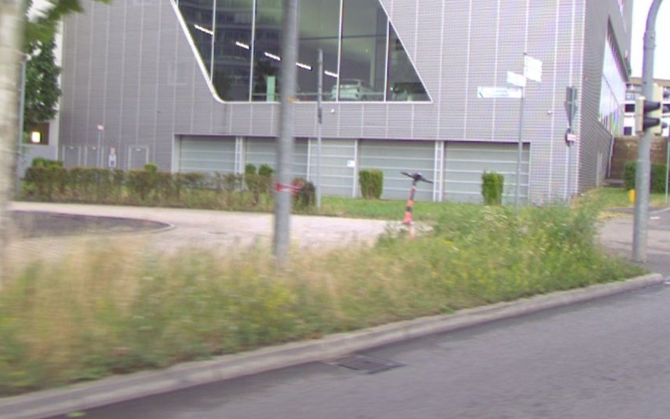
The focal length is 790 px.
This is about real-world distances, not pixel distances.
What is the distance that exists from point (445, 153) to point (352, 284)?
31.1m

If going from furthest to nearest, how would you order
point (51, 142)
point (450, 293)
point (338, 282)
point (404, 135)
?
point (51, 142) → point (404, 135) → point (450, 293) → point (338, 282)

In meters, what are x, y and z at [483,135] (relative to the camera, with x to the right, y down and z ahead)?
(6.65, -3.32, 38.02)

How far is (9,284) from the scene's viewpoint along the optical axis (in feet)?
18.2

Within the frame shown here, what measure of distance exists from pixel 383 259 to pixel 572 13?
2923 centimetres

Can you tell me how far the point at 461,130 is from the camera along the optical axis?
38.4 m

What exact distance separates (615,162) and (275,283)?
165ft

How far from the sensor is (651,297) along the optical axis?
10878mm

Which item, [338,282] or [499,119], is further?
[499,119]

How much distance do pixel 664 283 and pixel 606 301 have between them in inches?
80.7

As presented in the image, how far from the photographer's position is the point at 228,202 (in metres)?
21.4

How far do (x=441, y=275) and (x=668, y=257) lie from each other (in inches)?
303

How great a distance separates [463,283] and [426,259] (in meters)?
1.15

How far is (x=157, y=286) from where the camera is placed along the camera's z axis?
6.92 metres

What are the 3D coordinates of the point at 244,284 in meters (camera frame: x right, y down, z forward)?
(-0.80, 0.63, 6.92)

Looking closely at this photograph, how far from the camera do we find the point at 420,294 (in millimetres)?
8541

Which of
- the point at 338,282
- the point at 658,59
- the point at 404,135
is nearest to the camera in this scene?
the point at 338,282

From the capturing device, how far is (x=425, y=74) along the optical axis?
38.9 m

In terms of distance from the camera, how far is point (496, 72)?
3886 centimetres

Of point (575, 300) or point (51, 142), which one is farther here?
point (51, 142)

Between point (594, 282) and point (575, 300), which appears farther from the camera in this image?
point (594, 282)

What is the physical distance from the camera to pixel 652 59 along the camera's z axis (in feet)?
48.4

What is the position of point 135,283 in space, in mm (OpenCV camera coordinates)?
(-1657, 599, 6409)
